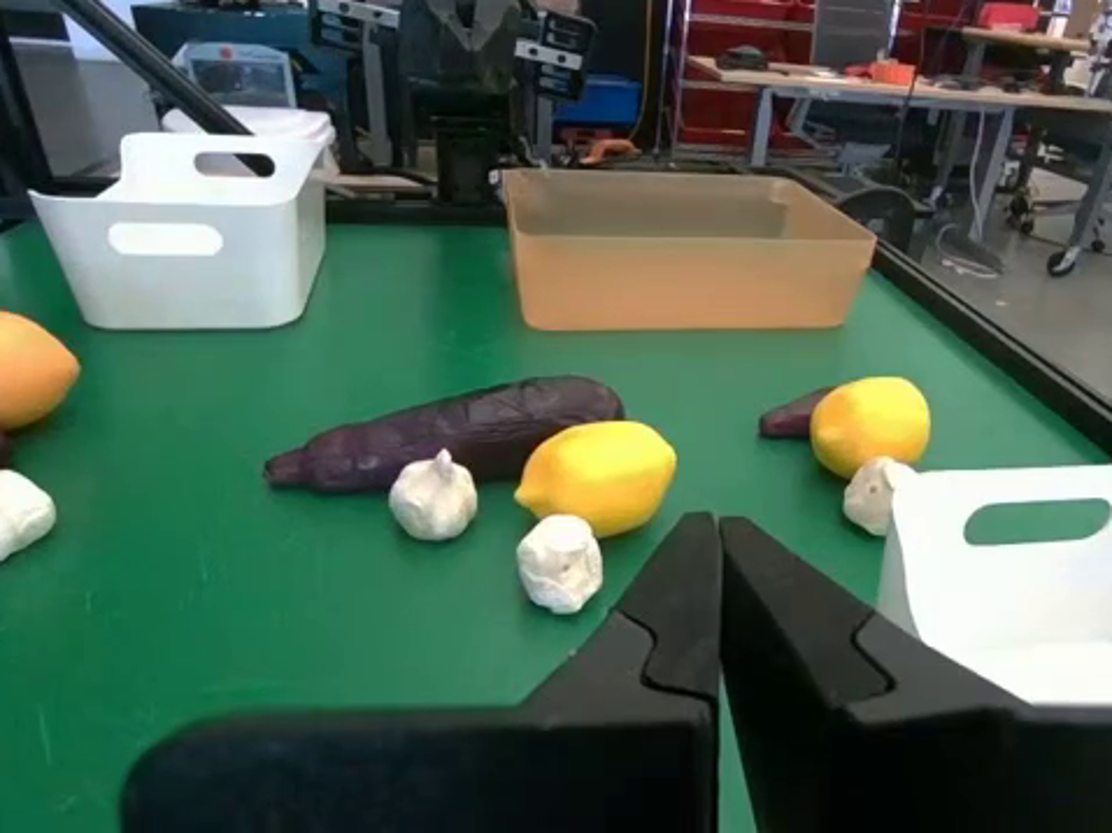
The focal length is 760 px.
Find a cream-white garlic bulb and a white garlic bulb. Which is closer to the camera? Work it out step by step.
Cream-white garlic bulb: pixel (557, 550), depth ~ 27.7 cm
White garlic bulb: pixel (433, 494), depth ~ 30.7 cm
Compare the depths: 27.7 < 30.7
Answer: cream-white garlic bulb
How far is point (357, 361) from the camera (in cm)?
44.7
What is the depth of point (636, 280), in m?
0.496
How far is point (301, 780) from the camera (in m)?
0.035
